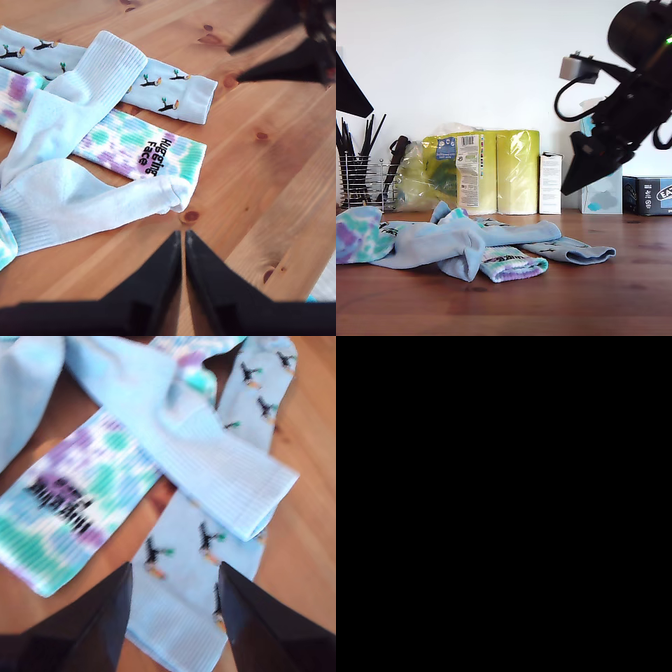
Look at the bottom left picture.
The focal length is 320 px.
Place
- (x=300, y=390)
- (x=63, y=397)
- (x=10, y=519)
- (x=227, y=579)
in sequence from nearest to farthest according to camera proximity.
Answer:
1. (x=227, y=579)
2. (x=10, y=519)
3. (x=63, y=397)
4. (x=300, y=390)

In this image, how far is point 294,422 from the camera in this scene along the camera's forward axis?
29.3cm

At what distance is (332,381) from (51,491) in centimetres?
29.0

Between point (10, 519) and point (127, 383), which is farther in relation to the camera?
point (127, 383)

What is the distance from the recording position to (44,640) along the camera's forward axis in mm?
61

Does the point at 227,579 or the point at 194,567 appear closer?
the point at 227,579

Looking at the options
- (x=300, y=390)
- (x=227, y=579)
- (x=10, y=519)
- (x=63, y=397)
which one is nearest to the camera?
(x=227, y=579)

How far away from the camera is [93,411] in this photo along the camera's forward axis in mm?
261

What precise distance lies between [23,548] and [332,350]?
0.36 meters

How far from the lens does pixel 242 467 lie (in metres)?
0.24

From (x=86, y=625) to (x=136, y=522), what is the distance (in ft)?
0.50

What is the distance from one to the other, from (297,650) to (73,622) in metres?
0.06

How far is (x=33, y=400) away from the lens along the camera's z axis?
23.0 centimetres

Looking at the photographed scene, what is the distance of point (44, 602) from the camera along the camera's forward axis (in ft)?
0.66

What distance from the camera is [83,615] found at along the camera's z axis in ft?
0.29

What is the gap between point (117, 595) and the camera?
0.341ft

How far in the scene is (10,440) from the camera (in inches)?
8.63

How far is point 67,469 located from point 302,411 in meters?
0.22

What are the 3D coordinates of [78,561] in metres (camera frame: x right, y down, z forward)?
(-0.058, 0.037, 0.206)

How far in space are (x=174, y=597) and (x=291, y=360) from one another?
24.3 cm

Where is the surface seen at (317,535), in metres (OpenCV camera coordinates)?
(0.119, 0.025, 0.252)

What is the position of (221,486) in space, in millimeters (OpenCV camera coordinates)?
(39, -13, 231)
